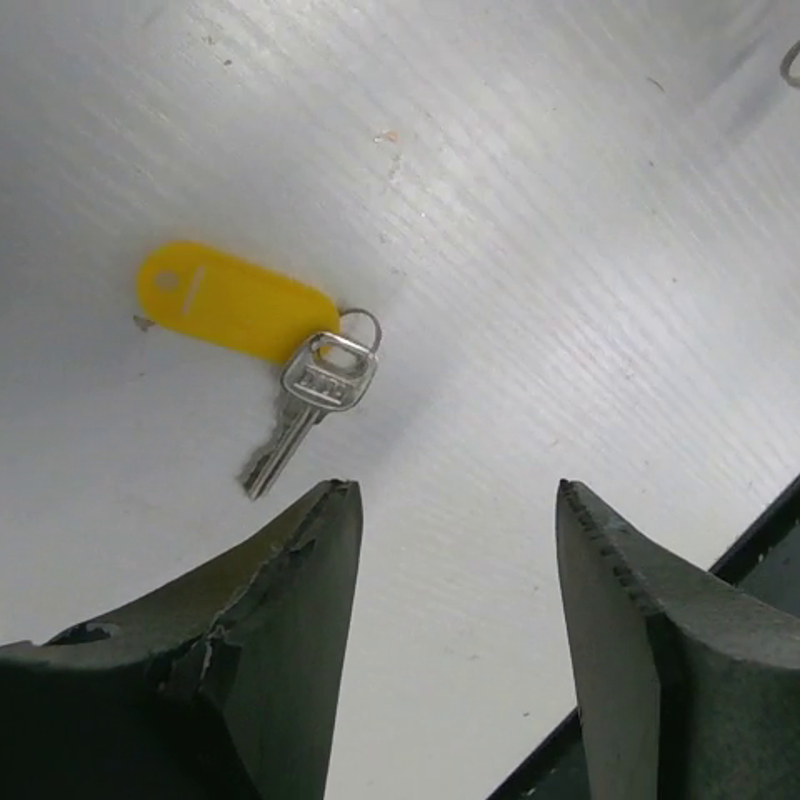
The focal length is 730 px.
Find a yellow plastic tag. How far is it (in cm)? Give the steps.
Position in the image: (215, 299)
Edges: (139, 270), (315, 332)
Size in the image = √((315 - 139)² + (332 - 270)²) = 187 px
Physical size ≈ 4.2 cm
Depth = focal length · physical size / size in the image = 730 · 4.2 / 187 = 16.4 cm
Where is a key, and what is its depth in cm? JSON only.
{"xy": [327, 374], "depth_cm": 19.0}
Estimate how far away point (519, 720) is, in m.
0.297
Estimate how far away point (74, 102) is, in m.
0.142
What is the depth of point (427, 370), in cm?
20.2
